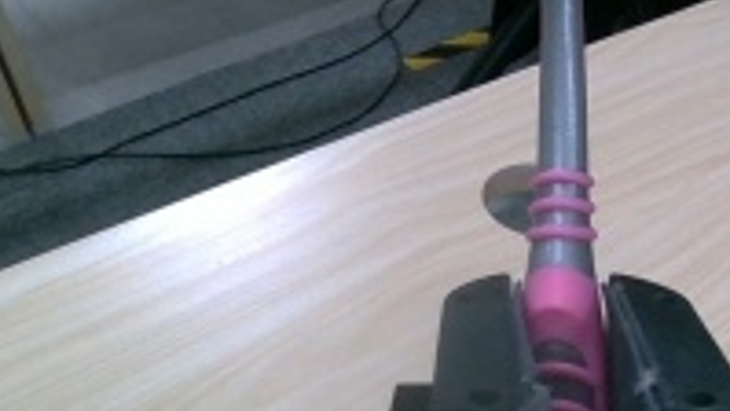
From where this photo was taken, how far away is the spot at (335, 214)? 35.9 cm
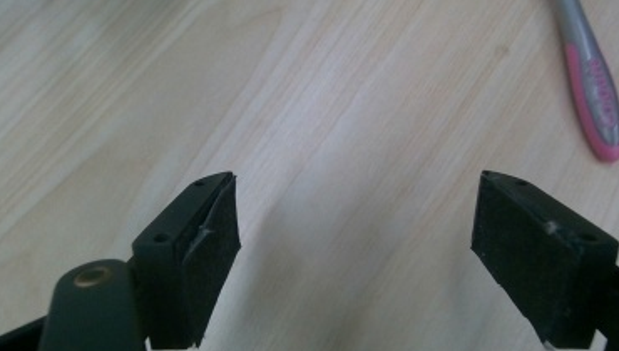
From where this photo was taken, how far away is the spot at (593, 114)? 13.6 cm
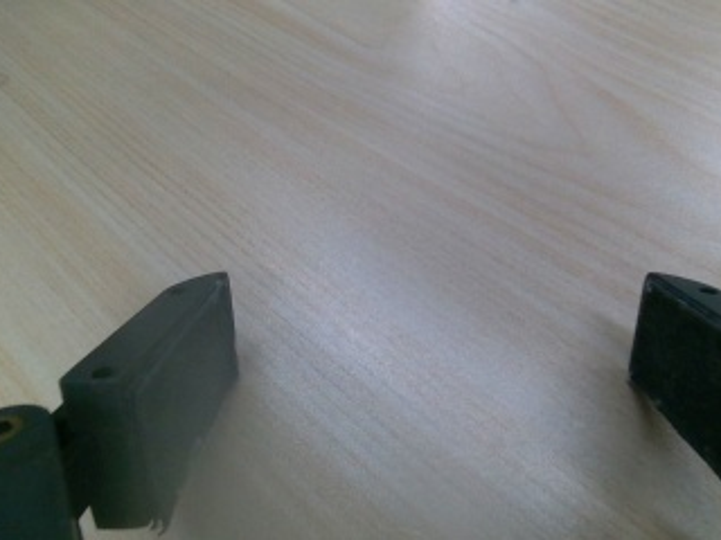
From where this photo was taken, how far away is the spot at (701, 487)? 8.6 cm
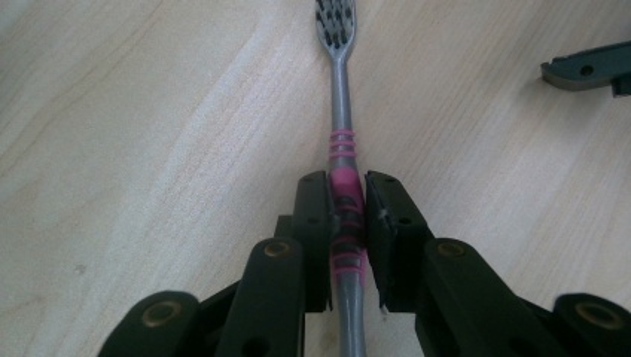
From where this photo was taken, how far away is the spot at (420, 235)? 7.2 cm
